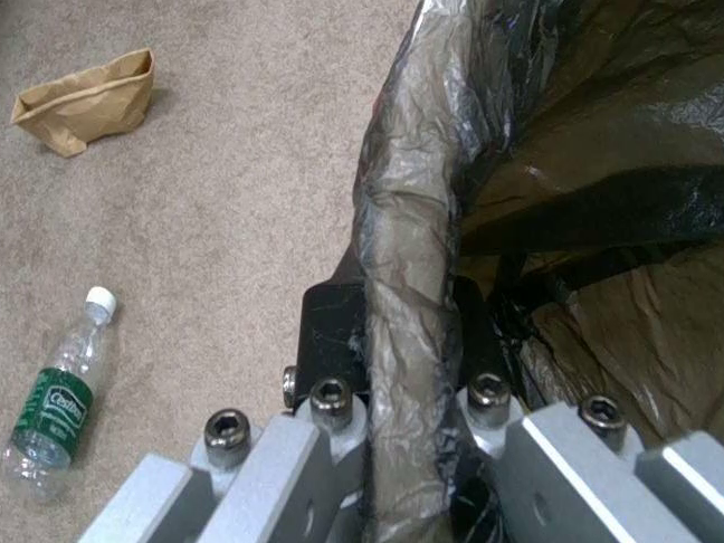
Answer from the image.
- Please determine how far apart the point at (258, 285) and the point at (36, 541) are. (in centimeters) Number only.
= 27.6
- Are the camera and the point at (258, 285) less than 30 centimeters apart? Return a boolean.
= False
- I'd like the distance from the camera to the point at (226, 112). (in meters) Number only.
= 0.734
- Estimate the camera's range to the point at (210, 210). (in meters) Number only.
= 0.659
